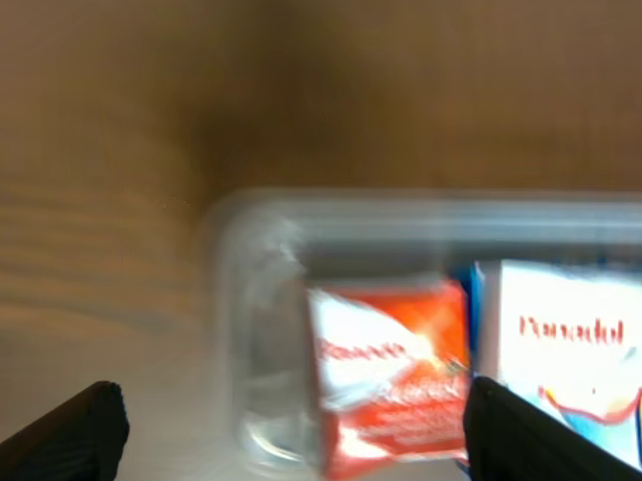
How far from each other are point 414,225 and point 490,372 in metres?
0.08

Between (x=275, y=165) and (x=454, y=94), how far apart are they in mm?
112

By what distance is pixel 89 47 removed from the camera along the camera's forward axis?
9.05 inches

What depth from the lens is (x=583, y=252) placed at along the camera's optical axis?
27.4cm

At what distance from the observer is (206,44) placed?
243 mm

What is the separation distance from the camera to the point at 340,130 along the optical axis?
25.3 centimetres

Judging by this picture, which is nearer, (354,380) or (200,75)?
(354,380)

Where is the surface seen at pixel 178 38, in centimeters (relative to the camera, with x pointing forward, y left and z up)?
(24.0, 7.7, 10.9)

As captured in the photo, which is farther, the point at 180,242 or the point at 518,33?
the point at 518,33

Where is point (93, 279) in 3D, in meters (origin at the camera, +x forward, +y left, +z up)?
(0.220, 0.114, -0.019)

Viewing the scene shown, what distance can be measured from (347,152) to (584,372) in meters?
0.15

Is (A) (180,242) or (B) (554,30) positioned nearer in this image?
(A) (180,242)

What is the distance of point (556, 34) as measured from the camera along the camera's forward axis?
28.7 centimetres

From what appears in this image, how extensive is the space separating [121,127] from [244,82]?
0.07 metres

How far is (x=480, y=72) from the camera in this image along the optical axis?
0.898 ft

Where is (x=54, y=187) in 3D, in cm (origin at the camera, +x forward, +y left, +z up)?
(22.0, 13.5, 2.7)

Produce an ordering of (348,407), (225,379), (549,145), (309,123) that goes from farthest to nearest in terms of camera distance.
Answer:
(549,145) → (309,123) → (225,379) → (348,407)

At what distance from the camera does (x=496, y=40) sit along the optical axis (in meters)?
0.28

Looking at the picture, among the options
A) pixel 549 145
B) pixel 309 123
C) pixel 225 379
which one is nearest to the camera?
pixel 225 379

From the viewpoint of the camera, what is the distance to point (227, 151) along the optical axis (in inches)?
9.44

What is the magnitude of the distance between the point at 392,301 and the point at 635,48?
0.23m

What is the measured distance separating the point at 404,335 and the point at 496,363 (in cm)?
4.2

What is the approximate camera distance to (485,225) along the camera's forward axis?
0.26 m
